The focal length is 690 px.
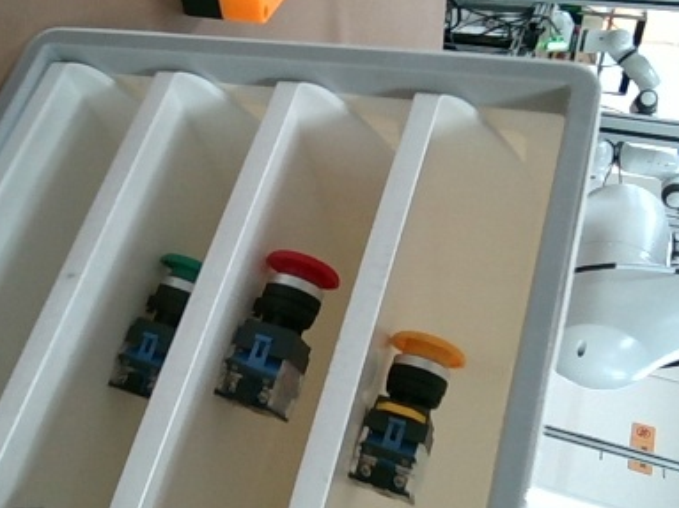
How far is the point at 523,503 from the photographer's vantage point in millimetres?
218

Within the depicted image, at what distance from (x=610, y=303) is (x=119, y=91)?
1.645 feet

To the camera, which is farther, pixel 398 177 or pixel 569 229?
pixel 398 177

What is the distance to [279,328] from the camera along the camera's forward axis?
32.3cm

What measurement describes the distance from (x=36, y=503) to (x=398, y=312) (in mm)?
191

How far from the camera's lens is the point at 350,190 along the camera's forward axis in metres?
0.37

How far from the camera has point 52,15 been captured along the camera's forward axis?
1.245 ft

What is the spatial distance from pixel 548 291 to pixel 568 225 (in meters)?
0.03

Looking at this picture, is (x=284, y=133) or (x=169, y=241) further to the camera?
(x=169, y=241)

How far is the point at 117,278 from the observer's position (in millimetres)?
337

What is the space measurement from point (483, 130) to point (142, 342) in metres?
0.20

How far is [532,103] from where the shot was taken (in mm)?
304

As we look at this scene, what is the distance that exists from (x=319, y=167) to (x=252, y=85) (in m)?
0.05

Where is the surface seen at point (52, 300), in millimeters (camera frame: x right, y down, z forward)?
(-127, 20, 295)

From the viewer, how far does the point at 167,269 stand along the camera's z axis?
0.38 m

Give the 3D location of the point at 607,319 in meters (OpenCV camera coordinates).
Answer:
(0.254, 0.063, 0.668)

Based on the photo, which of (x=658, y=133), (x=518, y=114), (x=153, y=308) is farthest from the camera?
(x=658, y=133)

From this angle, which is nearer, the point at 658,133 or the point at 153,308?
the point at 153,308

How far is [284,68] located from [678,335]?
49.5 centimetres

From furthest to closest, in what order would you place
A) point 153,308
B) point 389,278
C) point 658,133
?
point 658,133 > point 153,308 > point 389,278

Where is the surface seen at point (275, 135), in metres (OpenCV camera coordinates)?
(-0.030, -0.054, 0.317)

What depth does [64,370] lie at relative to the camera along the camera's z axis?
1.013 ft

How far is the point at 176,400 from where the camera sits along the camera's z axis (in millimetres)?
266
